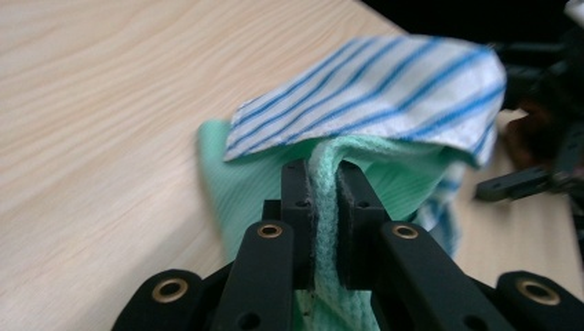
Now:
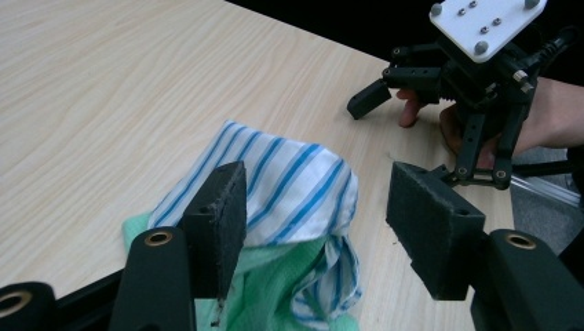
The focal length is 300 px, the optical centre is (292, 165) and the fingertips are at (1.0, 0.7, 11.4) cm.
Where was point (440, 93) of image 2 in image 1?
[529, 97]
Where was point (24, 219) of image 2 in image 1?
[78, 114]
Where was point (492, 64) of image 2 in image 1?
out of view
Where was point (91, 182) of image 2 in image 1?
[159, 94]
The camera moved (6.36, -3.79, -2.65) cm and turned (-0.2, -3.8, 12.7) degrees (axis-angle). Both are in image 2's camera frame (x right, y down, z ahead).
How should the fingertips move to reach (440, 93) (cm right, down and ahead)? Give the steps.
Match in image 1: (529, 97)
Lens distortion: small
Corrected for the turn = (529, 97) rotated by (0.2, 3.8, -12.7) degrees = (541, 37)
Parallax in x = 541 - 440 = 101 px
Pixels from centre = 541 - 292 = 249 px
Depth = (focal length * move right - pixels from centre * move ahead) / parallax = (300 * 6.36 - 249 * (-2.65)) / 101 = (1908 - (-659.85)) / 101 = 2567.85 / 101 = 25.4 cm
Right of the camera = (x - centre x) * depth / focal length = (440 - 292) * 25.4 / 300 = 12.5 cm
Down from the camera = (y - centre y) * depth / focal length = (93 - 165) * 25.4 / 300 = -6.1 cm
From the fingertips = (right, down, depth) - fingertips = (12.5, -6.1, 25.4) - (1.0, 0.7, 11.4) = (11.5, -6.8, 14.0) cm
Between the fingers? no
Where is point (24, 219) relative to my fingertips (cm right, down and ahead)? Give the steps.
Match in image 1: (78, 114)
Lens distortion: small
Corrected for the turn = (78, 114) rotated by (0.2, 3.8, -12.7) degrees = (101, 159)
Parallax in x = 101 - 24 = 77 px
Pixels from centre = 101 - 292 = -191 px
Depth = (focal length * move right - pixels from centre * move ahead) / parallax = (300 * 6.36 - (-191) * (-2.65)) / 77 = (1908 - 506.15) / 77 = 1401.85 / 77 = 18.2 cm
Right of the camera = (x - centre x) * depth / focal length = (24 - 292) * 18.2 / 300 = -16.3 cm
Down from the camera = (y - centre y) * depth / focal length = (219 - 165) * 18.2 / 300 = 3.3 cm
From the fingertips = (right, down, depth) - fingertips = (-16.3, 3.3, 18.2) - (1.0, 0.7, 11.4) = (-17.3, 2.6, 6.8) cm
Between the fingers? no
